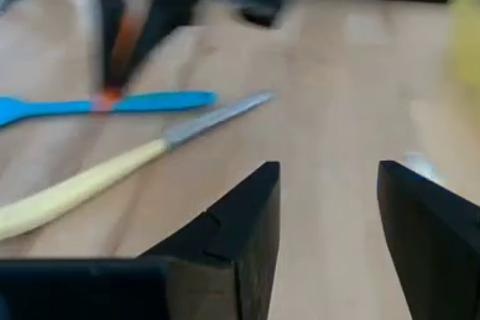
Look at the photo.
Which way does the cream-handled knife near 12,219 travel if it's shoved inward, toward the photo's middle, left or right? -> Right
With pixel x increasing to the right, is the image centre's x minus the cream-handled knife near 12,219's x-coordinate negative or positive? -> Positive
